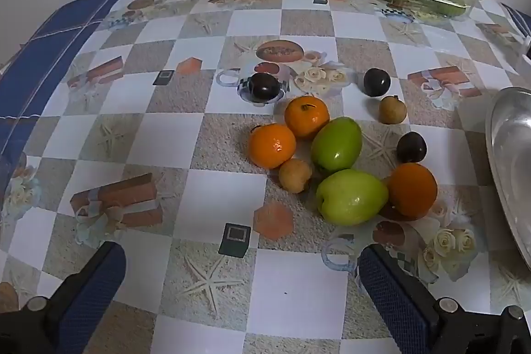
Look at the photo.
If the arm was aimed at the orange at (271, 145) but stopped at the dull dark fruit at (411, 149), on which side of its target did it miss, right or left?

Right.

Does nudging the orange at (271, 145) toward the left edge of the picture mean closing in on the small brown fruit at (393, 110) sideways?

No.

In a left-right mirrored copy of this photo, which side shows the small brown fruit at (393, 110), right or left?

Left.

